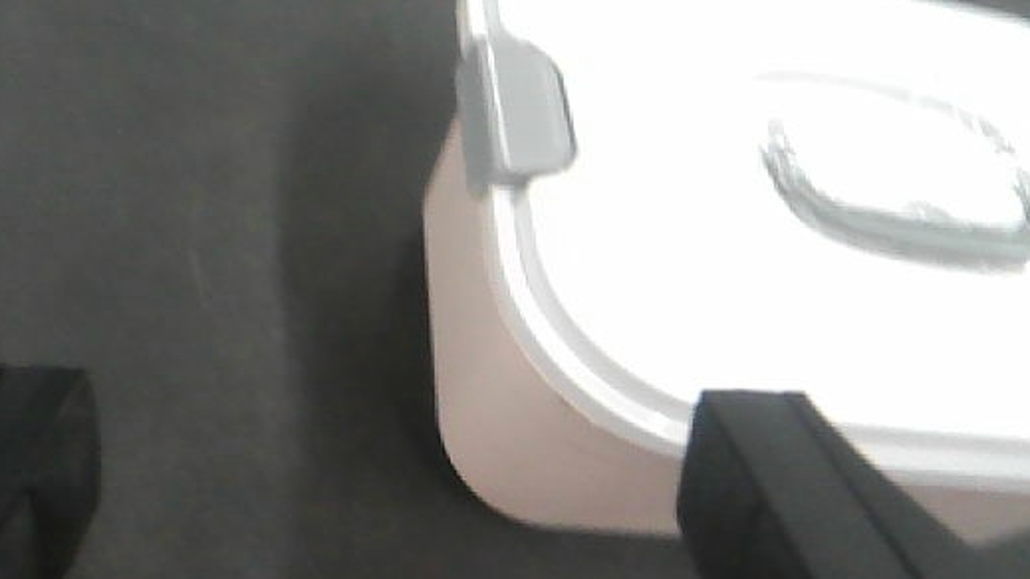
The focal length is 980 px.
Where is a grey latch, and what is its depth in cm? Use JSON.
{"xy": [511, 96], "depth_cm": 34.6}
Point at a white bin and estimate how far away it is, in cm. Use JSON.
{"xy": [727, 171], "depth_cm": 35.7}
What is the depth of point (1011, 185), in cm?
38.5
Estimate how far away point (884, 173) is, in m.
0.37
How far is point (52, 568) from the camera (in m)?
0.10
